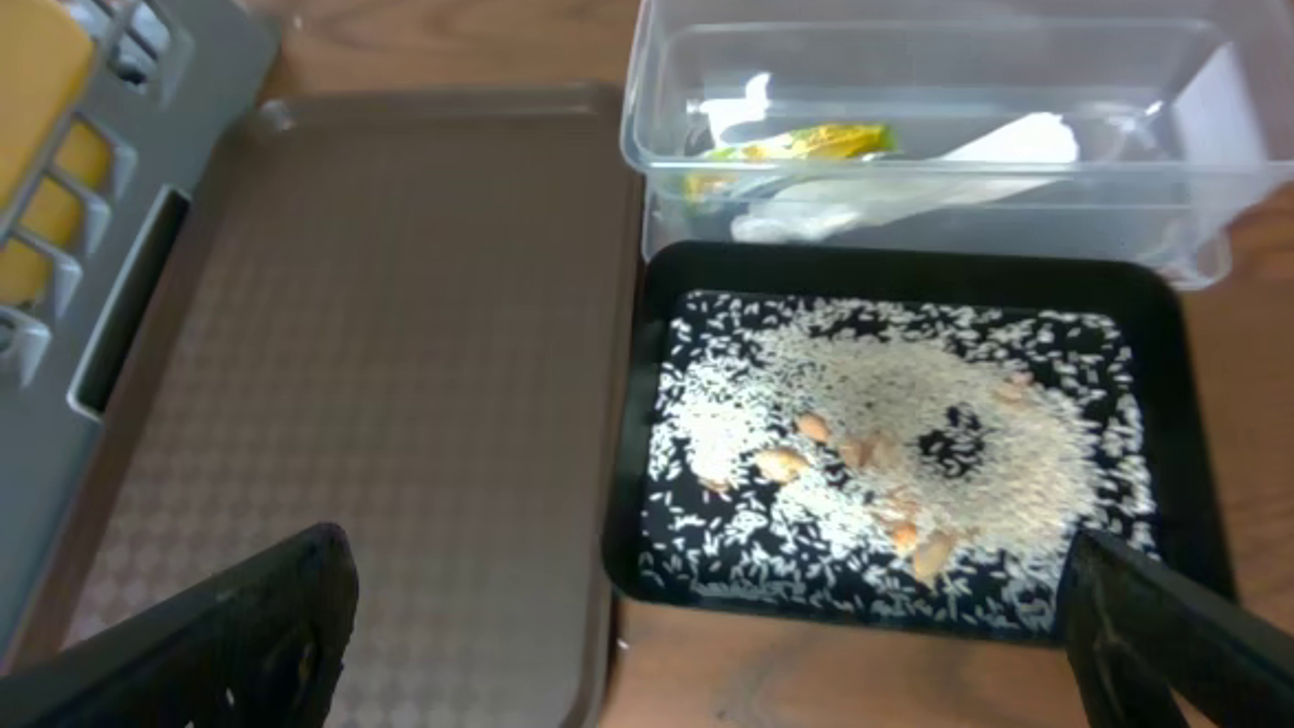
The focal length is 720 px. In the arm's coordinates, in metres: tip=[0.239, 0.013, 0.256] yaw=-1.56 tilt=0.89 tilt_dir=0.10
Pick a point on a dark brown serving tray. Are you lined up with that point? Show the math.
Dark brown serving tray: pixel (368, 385)
Spot straight below the gripper: (760, 654)
Offset right in the image ≈ -0.221 m
Offset up in the image ≈ 0.139 m
Image right, in the arm's axes = (cos(yaw), sin(yaw)) = (cos(-1.56), sin(-1.56)) = (0.011, -1.000)
Image up, in the arm's axes = (-sin(yaw), cos(yaw)) = (1.000, 0.011)
Move = offset right × image right + offset up × image up = -0.221 × (0.011, -1.000) + 0.139 × (1.000, 0.011) = (0.137, 0.223) m
New position = tip + move = (0.239, 0.013) + (0.137, 0.223) = (0.376, 0.236) m
Length of the move = √(0.137² + 0.223²) = 0.262 m
Lined up (within 0.02 m)? 0.262 ≥ 0.02, so no
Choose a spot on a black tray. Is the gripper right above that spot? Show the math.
Black tray: pixel (1079, 287)
Spot straight below the gripper: (760, 654)
Offset right in the image ≈ 0.173 m
Offset up in the image ≈ 0.175 m
Image right, in the arm's axes = (cos(yaw), sin(yaw)) = (cos(-1.56), sin(-1.56)) = (0.011, -1.000)
Image up, in the arm's axes = (-sin(yaw), cos(yaw)) = (1.000, 0.011)
Move = offset right × image right + offset up × image up = 0.173 × (0.011, -1.000) + 0.175 × (1.000, 0.011) = (0.177, -0.171) m
New position = tip + move = (0.239, 0.013) + (0.177, -0.171) = (0.416, -0.158) m
Length of the move = √(0.177² + (-0.171)²) = 0.246 m
Lined up (within 0.02 m)? 0.246 ≥ 0.02, so no
